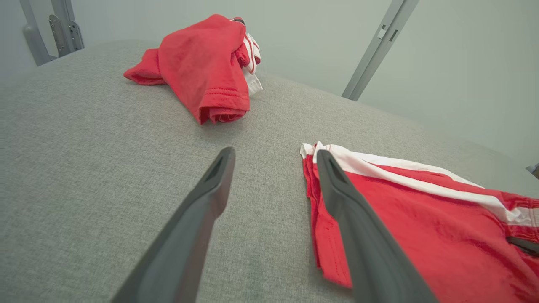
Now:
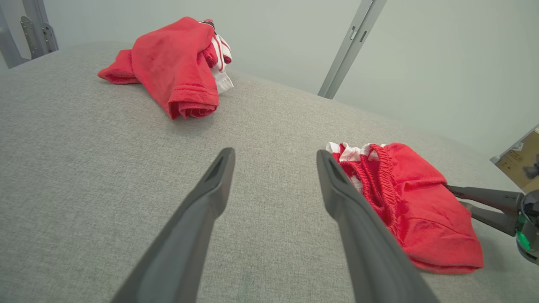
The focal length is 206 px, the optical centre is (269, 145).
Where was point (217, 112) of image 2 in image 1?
[246, 116]
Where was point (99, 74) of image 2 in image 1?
[125, 74]
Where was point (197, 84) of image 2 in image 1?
[231, 88]
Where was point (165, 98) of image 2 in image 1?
[194, 102]
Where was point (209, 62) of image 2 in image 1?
[240, 63]
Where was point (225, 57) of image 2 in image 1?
[255, 58]
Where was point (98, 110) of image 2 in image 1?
[124, 113]
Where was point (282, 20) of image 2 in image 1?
[308, 18]
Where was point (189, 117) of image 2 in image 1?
[218, 122]
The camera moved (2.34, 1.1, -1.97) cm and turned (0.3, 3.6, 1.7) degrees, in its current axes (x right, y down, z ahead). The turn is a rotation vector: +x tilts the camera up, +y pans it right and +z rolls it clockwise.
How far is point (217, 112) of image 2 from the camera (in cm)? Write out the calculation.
Match in image 1: (246, 116)
Lens distortion: small
Without the rotation = (246, 116) rotated by (-0.3, -3.6, -1.7) degrees = (232, 118)
Parallax in x = 232 - 217 = 15 px
Pixels from centre = 232 - 269 = -37 px
Depth = (focal length * move right - pixels from centre * move ahead) / parallax = (206 * 2.34 - (-37) * (-1.97)) / 15 = (482.04 - 72.89) / 15 = 409.15 / 15 = 27.3 cm
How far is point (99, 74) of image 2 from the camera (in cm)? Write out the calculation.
Match in image 1: (125, 74)
Lens distortion: too large to triangulate
Estimated depth ≈ 25.0 cm
